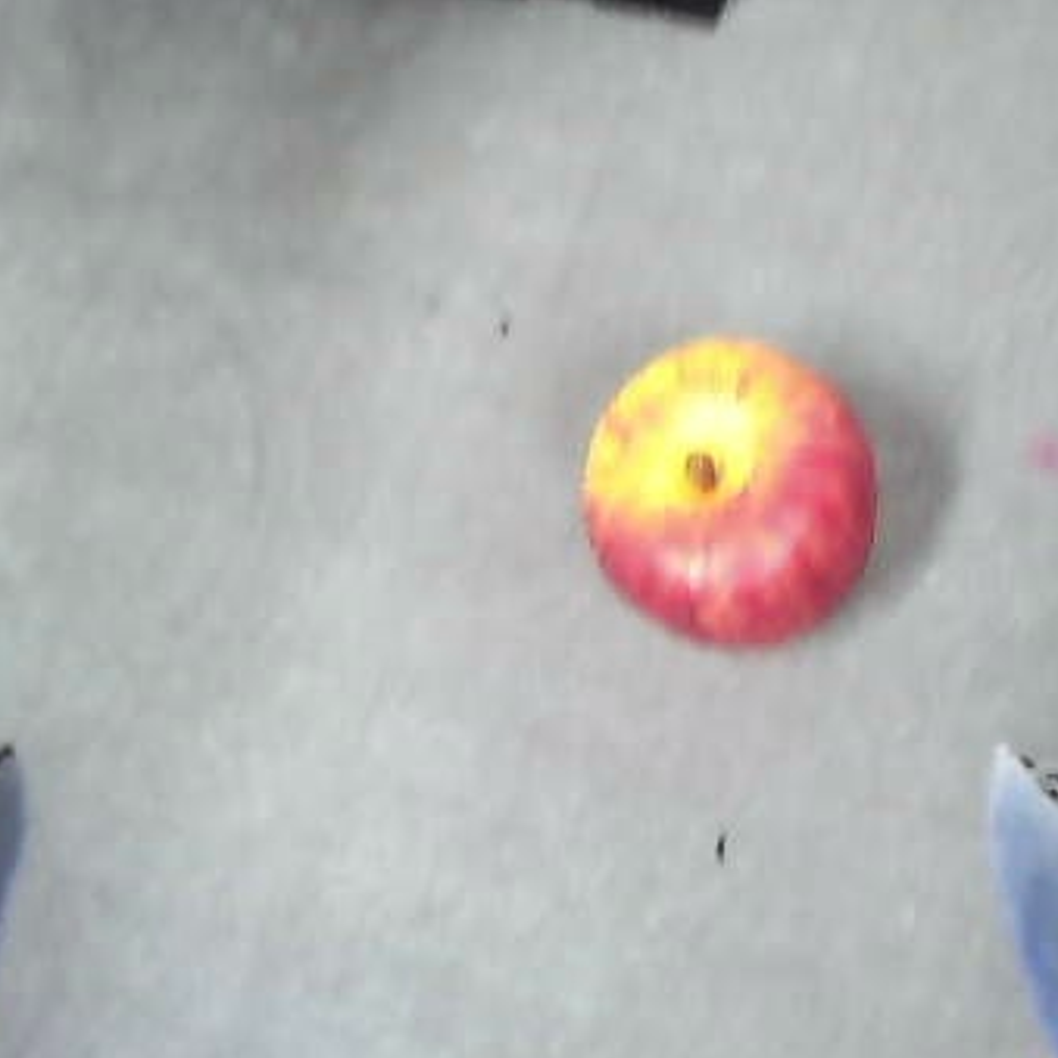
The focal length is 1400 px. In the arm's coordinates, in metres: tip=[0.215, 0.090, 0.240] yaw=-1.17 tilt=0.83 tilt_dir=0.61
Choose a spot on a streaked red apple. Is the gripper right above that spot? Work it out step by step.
Streaked red apple: at (734, 491)
Spot straight below the gripper: (741, 1024)
Error right in the image: about 0.009 m
Error up in the image: about 0.110 m
Image right, in the arm's axes = (cos(yaw), sin(yaw)) = (cos(-1.17), sin(-1.17)) = (0.390, -0.921)
Image up, in the arm's axes = (-sin(yaw), cos(yaw)) = (0.921, 0.390)
Move = error right * image right + error up * image up = 0.009 * (0.390, -0.921) + 0.110 * (0.921, 0.390) = (0.105, 0.035) m
Target = tip + move = (0.215, 0.090) + (0.105, 0.035) = (0.320, 0.125) m
Distance to move = sqrt(0.105^2 + 0.035^2) = 0.111 m
Lined up (within 0.02 m)? 0.111 >= 0.02, so no
